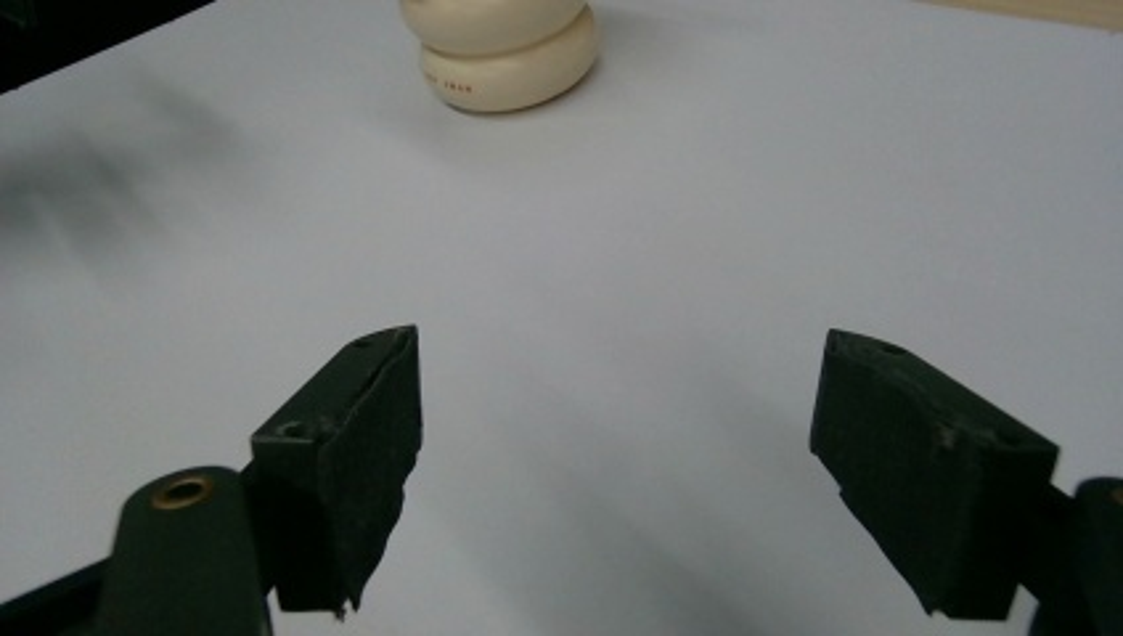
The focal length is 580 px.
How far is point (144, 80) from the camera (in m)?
0.428
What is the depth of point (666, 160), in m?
0.268
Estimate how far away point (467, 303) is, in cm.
23.3
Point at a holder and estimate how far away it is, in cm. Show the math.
Location: (507, 49)
Edge pixels: (422, 56), (594, 56)
Size in the image = 594 - 422 = 172 px
Physical size ≈ 9.2 cm
Distance from the camera = focal length · physical size / size in the image = 580 · 9.2 / 172 = 31.0 cm
